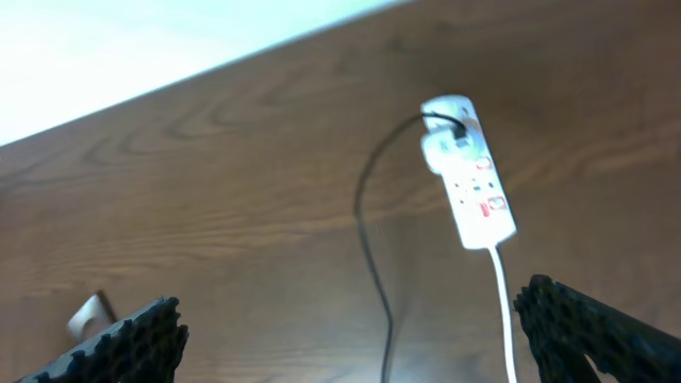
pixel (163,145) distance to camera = 63.2 cm.
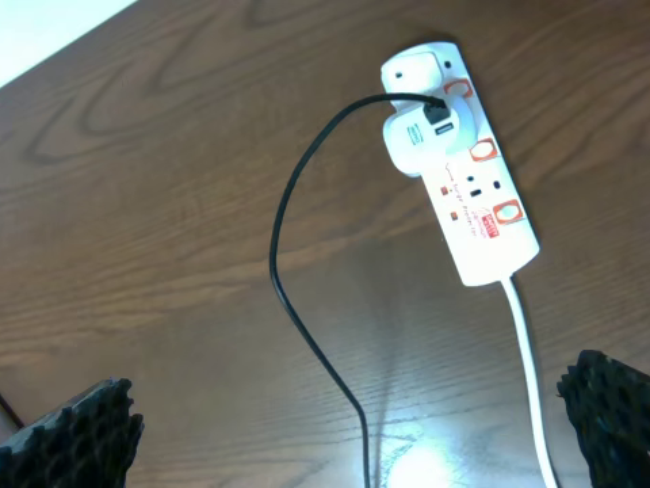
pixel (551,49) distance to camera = 35.9 cm.
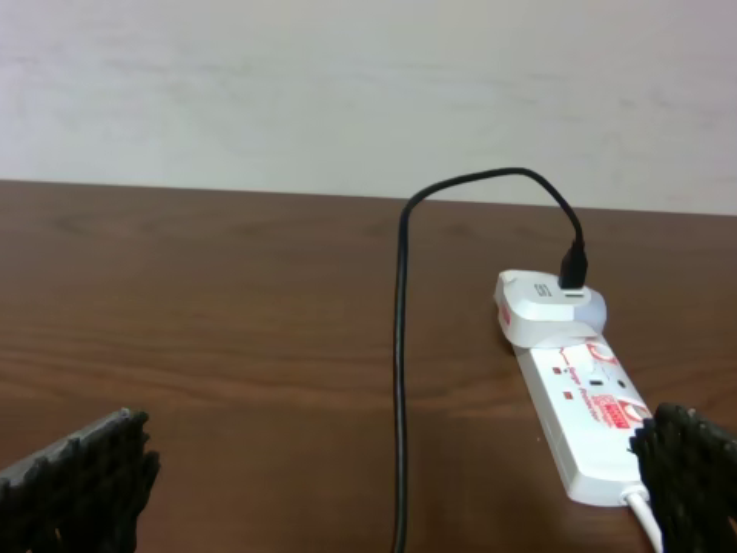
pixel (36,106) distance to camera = 56.9 cm.
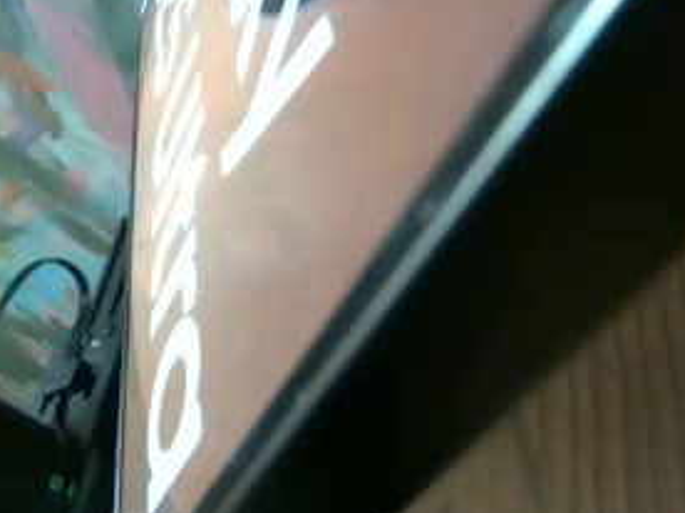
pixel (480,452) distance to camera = 26.7 cm.
